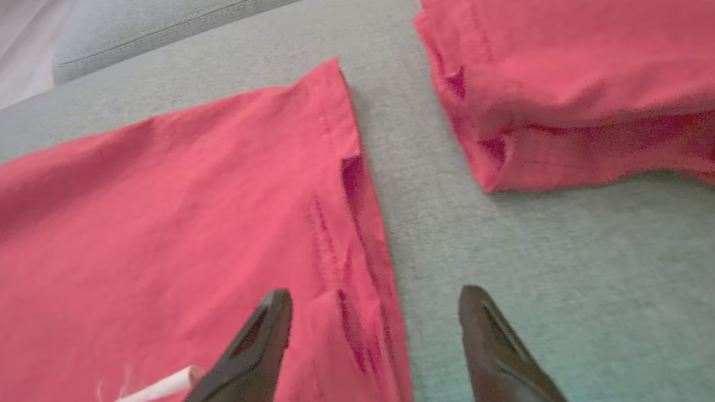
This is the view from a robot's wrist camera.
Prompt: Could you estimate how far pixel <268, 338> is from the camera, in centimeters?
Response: 8.7 centimeters

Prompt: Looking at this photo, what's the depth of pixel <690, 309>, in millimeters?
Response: 114 millimeters

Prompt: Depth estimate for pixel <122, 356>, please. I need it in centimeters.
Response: 13.8 centimeters

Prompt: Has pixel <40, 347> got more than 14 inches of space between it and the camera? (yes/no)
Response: no

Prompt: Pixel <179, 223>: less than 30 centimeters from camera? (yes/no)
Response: yes

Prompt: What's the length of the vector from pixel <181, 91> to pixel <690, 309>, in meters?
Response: 0.266 meters

